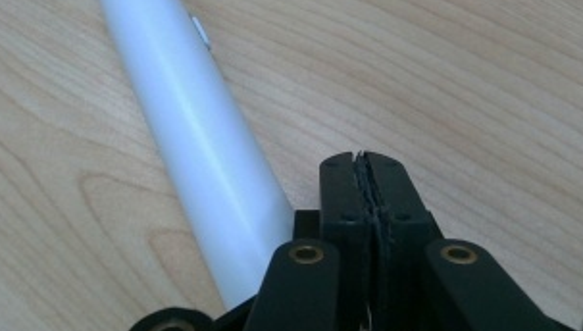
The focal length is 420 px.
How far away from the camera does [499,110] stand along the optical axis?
0.428ft

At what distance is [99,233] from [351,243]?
79mm

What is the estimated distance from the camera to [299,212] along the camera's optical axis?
0.304 feet

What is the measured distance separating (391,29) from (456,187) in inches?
2.35

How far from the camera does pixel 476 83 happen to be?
0.134 meters

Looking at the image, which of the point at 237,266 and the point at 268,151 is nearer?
the point at 237,266

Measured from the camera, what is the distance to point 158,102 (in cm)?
12.4

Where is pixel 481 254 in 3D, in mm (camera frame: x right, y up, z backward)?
(33, -15, -70)

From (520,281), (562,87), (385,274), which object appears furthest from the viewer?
(562,87)

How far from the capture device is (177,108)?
0.121m

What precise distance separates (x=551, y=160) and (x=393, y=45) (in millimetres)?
63

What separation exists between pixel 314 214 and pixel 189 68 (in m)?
0.063

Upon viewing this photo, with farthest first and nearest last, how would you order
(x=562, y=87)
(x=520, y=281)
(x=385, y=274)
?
1. (x=562, y=87)
2. (x=520, y=281)
3. (x=385, y=274)

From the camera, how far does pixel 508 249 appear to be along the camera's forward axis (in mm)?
115

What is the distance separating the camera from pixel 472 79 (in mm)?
135

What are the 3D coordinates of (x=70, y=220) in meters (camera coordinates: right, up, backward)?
(-0.063, -0.016, -0.124)

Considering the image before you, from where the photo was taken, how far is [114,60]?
0.468 ft

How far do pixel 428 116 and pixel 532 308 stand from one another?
0.083m

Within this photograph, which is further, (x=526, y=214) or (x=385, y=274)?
(x=526, y=214)

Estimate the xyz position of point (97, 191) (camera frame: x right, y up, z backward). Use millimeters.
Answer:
(-57, -8, -127)

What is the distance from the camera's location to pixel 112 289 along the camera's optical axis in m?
0.116
